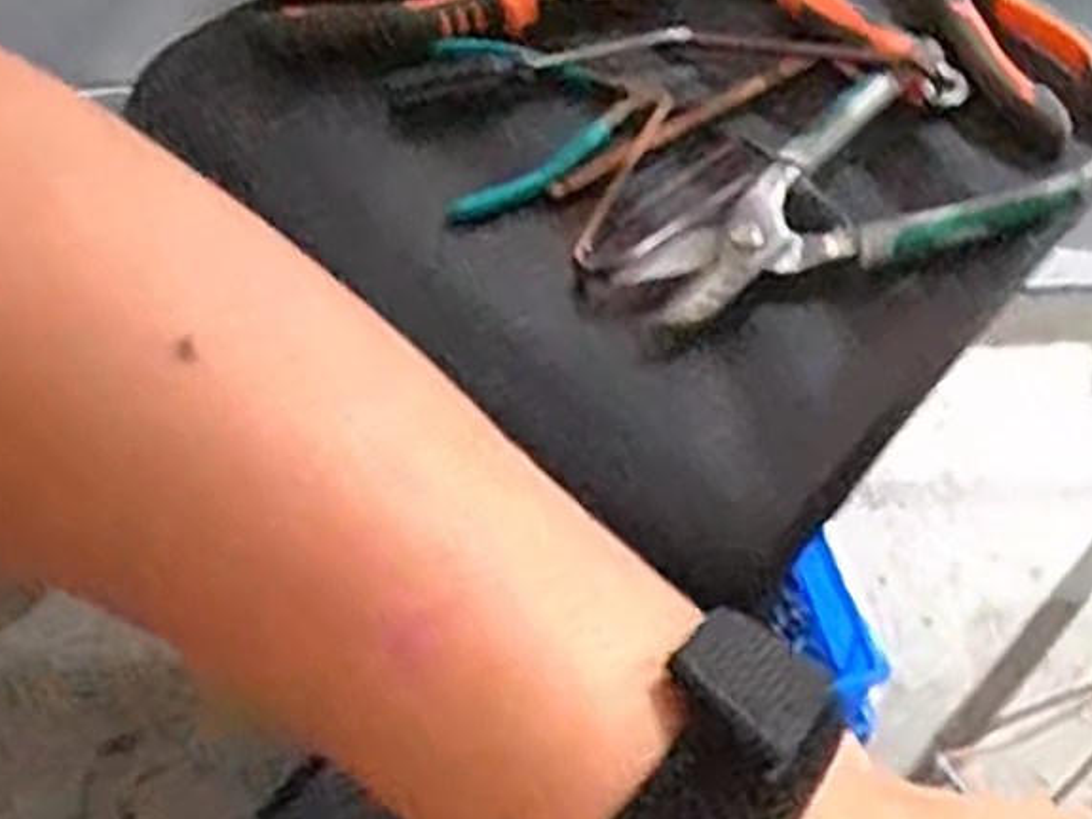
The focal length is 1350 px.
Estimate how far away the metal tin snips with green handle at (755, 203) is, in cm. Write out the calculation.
Edge pixels: (643, 314), (1074, 184)
Actual span ~ 18.7 cm
Apparent span = sqrt((1074 - 643)**2 + (314 - 184)**2) = 450 px
Distance = focal length * actual span / apparent span = 1350 * 18.7 / 450 = 56.1 cm
